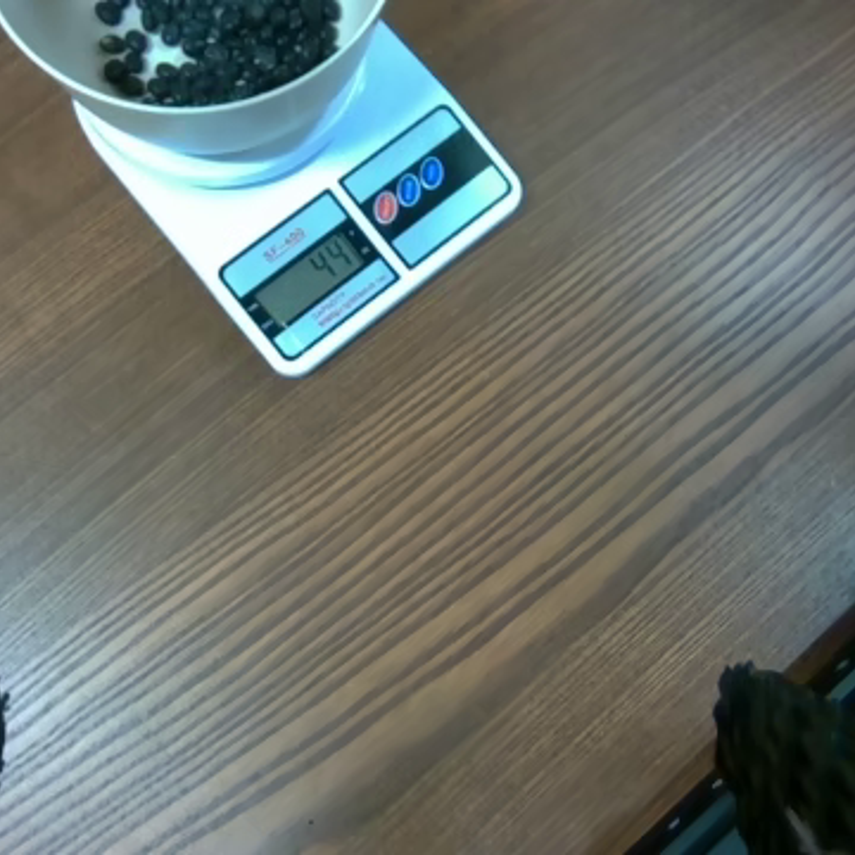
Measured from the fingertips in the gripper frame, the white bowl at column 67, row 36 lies 137 mm to the left, 80 mm up and 309 mm forward.
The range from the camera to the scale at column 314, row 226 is 363 mm.
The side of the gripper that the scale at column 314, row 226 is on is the left.
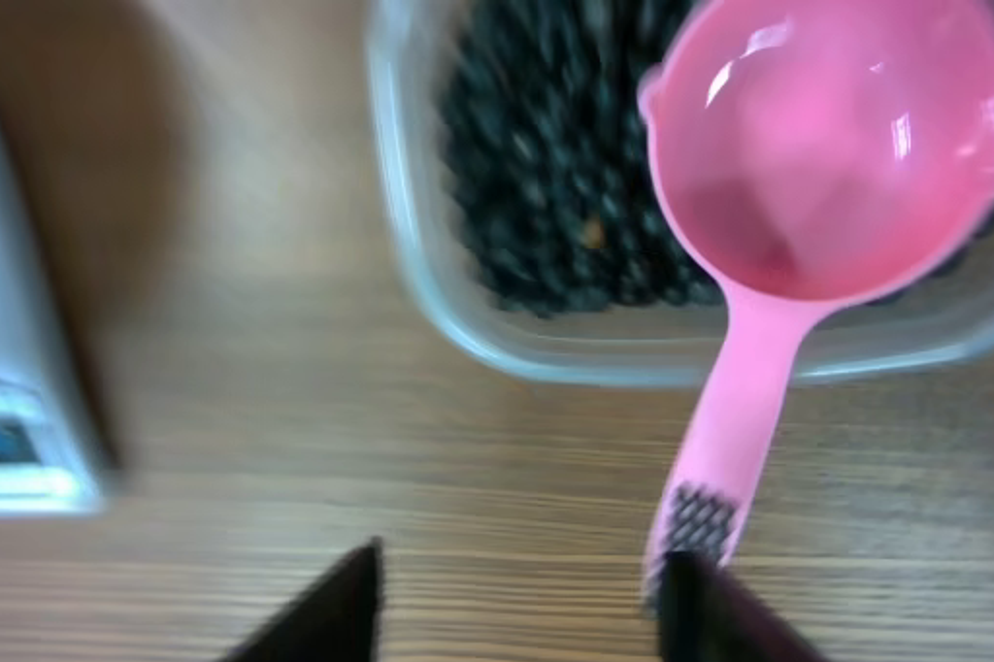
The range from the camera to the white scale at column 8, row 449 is 253 mm.
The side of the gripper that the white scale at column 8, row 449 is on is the left.
